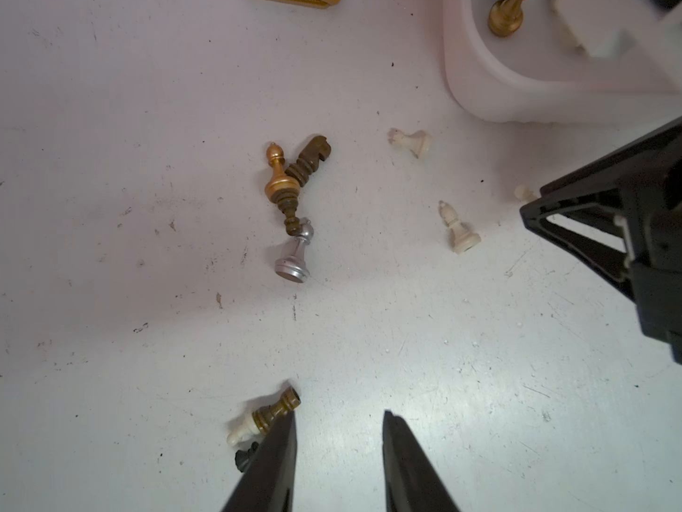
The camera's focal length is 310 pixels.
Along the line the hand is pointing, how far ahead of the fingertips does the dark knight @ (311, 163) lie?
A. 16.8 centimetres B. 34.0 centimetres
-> A. 16.8 centimetres
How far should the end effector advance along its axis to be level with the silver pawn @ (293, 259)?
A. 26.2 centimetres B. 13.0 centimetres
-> B. 13.0 centimetres
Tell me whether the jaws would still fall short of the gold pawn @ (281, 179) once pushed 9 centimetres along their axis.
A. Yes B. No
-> A. Yes
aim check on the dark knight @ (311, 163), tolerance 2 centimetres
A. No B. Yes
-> A. No
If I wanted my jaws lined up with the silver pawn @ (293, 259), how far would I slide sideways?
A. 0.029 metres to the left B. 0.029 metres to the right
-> A. 0.029 metres to the left
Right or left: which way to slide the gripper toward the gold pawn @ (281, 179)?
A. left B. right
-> A. left
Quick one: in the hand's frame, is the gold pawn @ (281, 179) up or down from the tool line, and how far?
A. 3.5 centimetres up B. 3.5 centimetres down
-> A. 3.5 centimetres up
